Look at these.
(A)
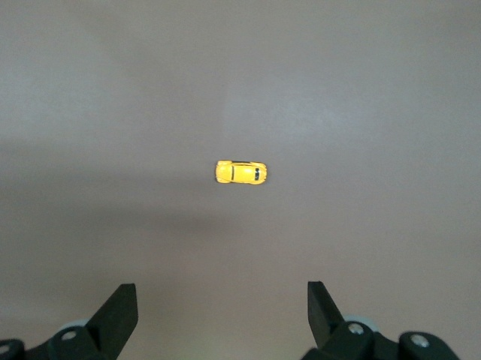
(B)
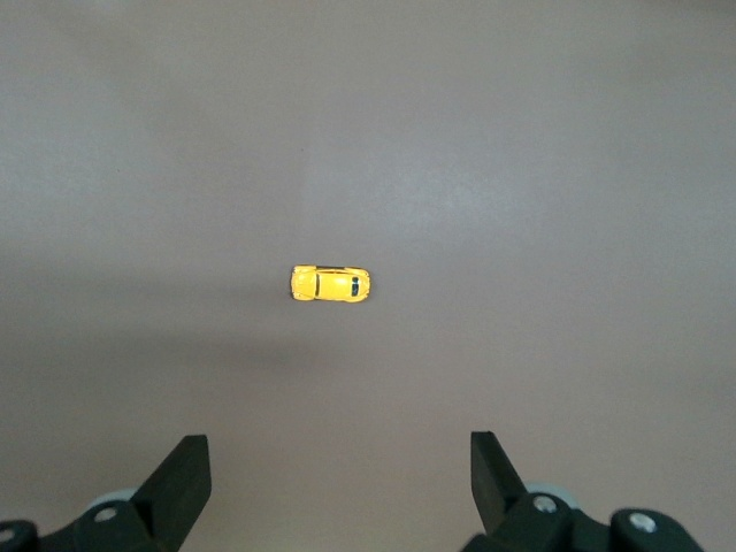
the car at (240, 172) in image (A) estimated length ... 106 millimetres
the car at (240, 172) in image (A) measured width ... 43 millimetres
